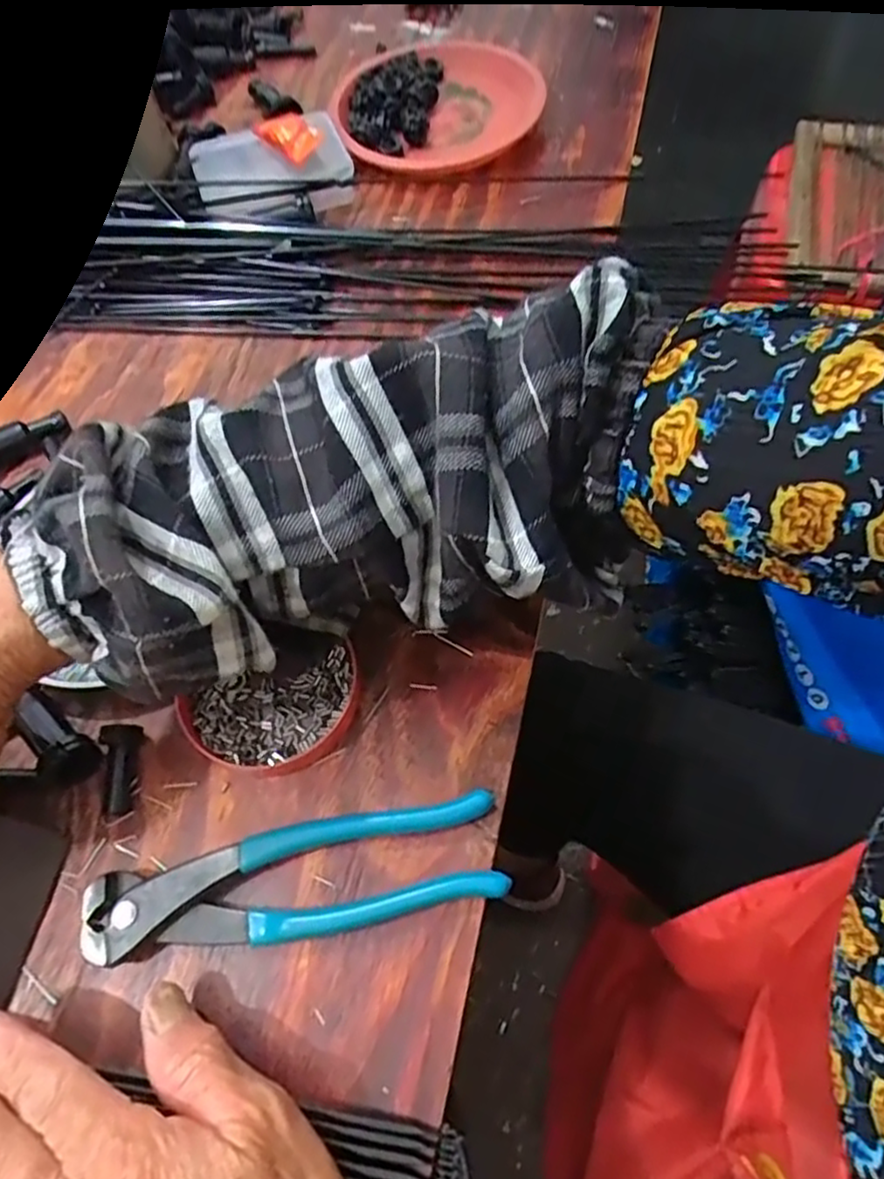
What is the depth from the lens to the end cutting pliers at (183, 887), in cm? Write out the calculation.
Edges: (83, 960), (510, 878)
Physical span parallel to the image plane ~ 17.4 cm
Apparent span = sqrt((510 - 83)**2 + (960 - 878)**2) = 435 px
Focal length ~ 690 px
Distance = focal length * physical span / apparent span = 690 * 17.4 / 435 = 27.6 cm
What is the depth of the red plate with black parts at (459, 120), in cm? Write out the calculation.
Edges: (339, 135), (544, 81)
Physical span parallel to the image plane ~ 15.6 cm
Apparent span = sqrt((544 - 339)**2 + (135 - 81)**2) = 212 px
Distance = focal length * physical span / apparent span = 690 * 15.6 / 212 = 50.8 cm
